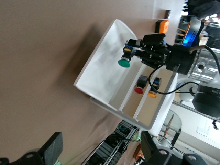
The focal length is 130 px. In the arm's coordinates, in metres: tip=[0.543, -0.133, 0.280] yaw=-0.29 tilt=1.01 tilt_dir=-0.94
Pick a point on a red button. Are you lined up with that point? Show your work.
Red button: pixel (139, 90)
Spot straight below the gripper: (9, 67)
Error right in the picture ≈ 0.343 m
Error up in the picture ≈ -0.203 m
Picture right, in the arm's axes = (cos(yaw), sin(yaw)) = (cos(-0.29), sin(-0.29)) = (0.958, -0.286)
Picture up, in the arm's axes = (-sin(yaw), cos(yaw)) = (0.286, 0.958)
Move = error right × picture right + error up × picture up = 0.343 × (0.958, -0.286) + (-0.203) × (0.286, 0.958) = (0.271, -0.293) m
Goal = tip + move = (0.543, -0.133) + (0.271, -0.293) = (0.814, -0.426) m
Length of the move = √(0.271² + (-0.293)²) = 0.399 m
Lined up (within 0.02 m)? 0.399 ≥ 0.02, so no
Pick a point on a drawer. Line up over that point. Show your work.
Drawer: pixel (99, 69)
Spot straight below the gripper: (9, 67)
Error right in the picture ≈ 0.234 m
Error up in the picture ≈ -0.088 m
Picture right, in the arm's axes = (cos(yaw), sin(yaw)) = (cos(-0.29), sin(-0.29)) = (0.958, -0.286)
Picture up, in the arm's axes = (-sin(yaw), cos(yaw)) = (0.286, 0.958)
Move = error right × picture right + error up × picture up = 0.234 × (0.958, -0.286) + (-0.088) × (0.286, 0.958) = (0.199, -0.151) m
Goal = tip + move = (0.543, -0.133) + (0.199, -0.151) = (0.742, -0.284) m
Length of the move = √(0.199² + (-0.151)²) = 0.250 m
Lined up before the move (within 0.02 m)? 0.250 ≥ 0.02, so no
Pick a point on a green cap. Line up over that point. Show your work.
Green cap: pixel (124, 61)
Spot straight below the gripper: (9, 67)
Error right in the picture ≈ 0.261 m
Error up in the picture ≈ -0.047 m (measured in the arm's xy plane; from this camera angle, the point appears above the landing spot)
Picture right, in the arm's axes = (cos(yaw), sin(yaw)) = (cos(-0.29), sin(-0.29)) = (0.958, -0.286)
Picture up, in the arm's axes = (-sin(yaw), cos(yaw)) = (0.286, 0.958)
Move = error right × picture right + error up × picture up = 0.261 × (0.958, -0.286) + (-0.047) × (0.286, 0.958) = (0.237, -0.120) m
Goal = tip + move = (0.543, -0.133) + (0.237, -0.120) = (0.780, -0.253) m
Length of the move = √(0.237² + (-0.120)²) = 0.266 m
Lined up before the move (within 0.02 m)? 0.266 ≥ 0.02, so no
